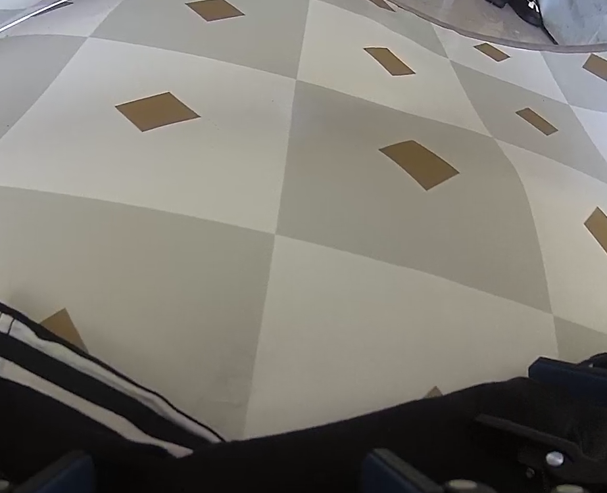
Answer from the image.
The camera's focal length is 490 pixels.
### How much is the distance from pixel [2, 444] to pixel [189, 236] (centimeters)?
13.0 centimeters

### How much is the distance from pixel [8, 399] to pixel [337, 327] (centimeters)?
14.4 centimeters

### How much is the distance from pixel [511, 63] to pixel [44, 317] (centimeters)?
65.0 centimeters

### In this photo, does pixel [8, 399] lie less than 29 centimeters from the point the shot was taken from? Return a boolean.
true

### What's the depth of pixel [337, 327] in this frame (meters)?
0.224 meters

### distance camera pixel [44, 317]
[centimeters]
19.0 centimeters

